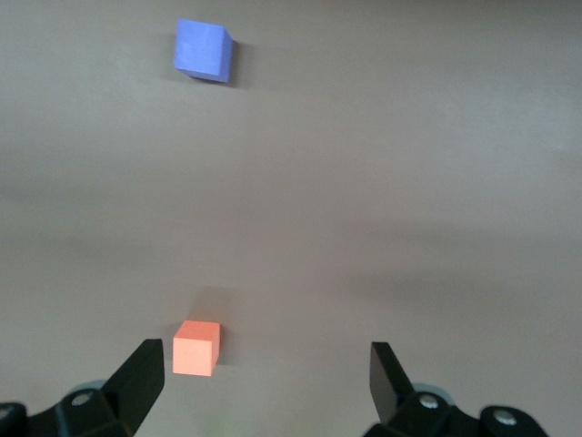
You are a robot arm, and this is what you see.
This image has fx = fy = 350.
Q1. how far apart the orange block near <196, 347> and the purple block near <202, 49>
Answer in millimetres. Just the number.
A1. 434

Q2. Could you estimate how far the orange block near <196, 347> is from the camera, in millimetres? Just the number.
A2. 551

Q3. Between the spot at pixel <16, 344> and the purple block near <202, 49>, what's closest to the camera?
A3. purple block near <202, 49>

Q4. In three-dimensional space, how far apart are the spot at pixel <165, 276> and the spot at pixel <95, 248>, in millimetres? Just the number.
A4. 123

